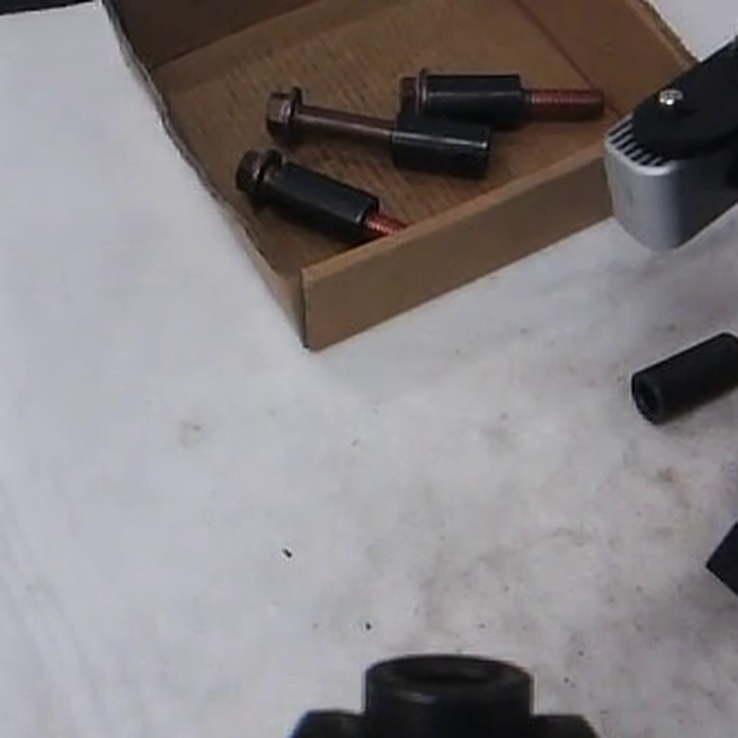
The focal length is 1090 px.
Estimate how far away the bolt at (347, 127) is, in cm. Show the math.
Physical span ≈ 8.0 cm
Edge pixels: (266, 112), (487, 155)
Apparent span = √((487 - 266)² + (155 - 112)²) = 225 px
Distance = focal length · physical span / apparent span = 1090 · 8.0 / 225 = 38.8 cm
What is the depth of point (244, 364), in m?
0.357
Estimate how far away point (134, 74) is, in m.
0.408
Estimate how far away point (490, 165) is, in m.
0.394
